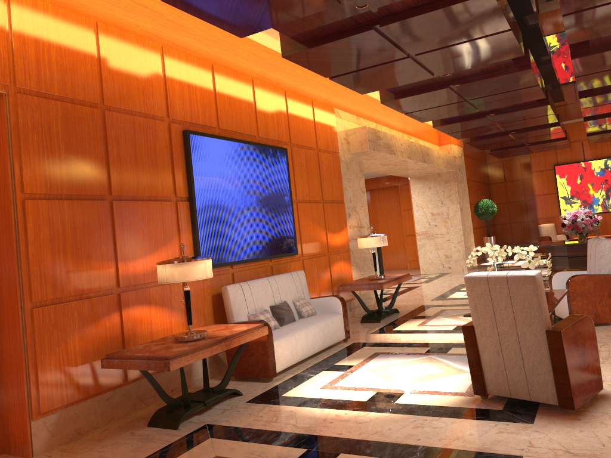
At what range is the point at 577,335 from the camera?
359cm

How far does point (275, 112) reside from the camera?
7.15m

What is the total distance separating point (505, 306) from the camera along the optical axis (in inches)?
145

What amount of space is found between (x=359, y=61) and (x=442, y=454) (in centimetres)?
429

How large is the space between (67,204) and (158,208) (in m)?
0.98

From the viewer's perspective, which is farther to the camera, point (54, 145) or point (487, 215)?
point (487, 215)

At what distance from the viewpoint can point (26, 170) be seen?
12.9ft

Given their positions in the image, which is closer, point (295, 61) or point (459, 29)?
point (459, 29)

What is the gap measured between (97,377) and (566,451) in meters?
3.38

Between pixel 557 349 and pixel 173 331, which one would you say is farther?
pixel 173 331

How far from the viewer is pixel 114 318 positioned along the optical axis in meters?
4.45

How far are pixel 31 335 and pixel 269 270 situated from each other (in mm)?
3135

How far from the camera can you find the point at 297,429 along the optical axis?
3749mm

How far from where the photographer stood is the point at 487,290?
3762 millimetres

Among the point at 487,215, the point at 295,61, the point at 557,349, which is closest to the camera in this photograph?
the point at 557,349

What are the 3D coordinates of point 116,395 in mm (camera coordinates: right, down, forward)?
(-1584, 1576, 4434)

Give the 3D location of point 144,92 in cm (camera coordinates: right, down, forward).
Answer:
(-154, -110, 507)

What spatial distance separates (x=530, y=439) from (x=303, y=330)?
2.87 meters

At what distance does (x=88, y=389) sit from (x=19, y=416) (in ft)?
1.64

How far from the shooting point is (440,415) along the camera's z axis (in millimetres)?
3736

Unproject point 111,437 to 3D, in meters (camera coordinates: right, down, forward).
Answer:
(-1.46, 1.74, 4.00)

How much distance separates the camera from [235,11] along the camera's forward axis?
441 centimetres

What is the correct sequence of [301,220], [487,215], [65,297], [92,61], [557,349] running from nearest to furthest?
[557,349], [65,297], [92,61], [301,220], [487,215]
